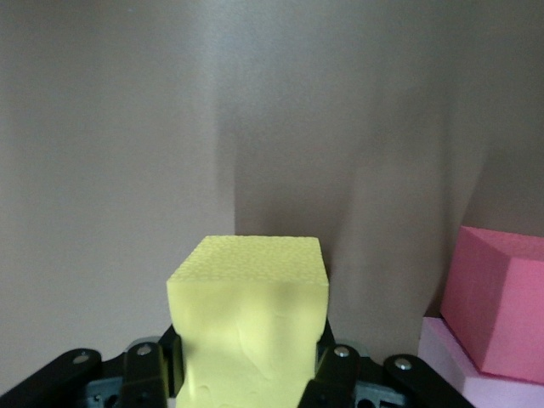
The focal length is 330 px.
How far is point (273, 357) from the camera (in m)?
0.127
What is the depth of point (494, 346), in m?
0.155
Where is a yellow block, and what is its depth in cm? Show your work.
Location: (248, 297)
Edges: (172, 321), (325, 321)
Size in the image = 325 − 172 = 153 px
Actual size ≈ 5.8 cm
Depth = focal length × actual size ÷ size in the image = 330 × 5.8 ÷ 153 = 12.5 cm
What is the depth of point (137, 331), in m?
0.231
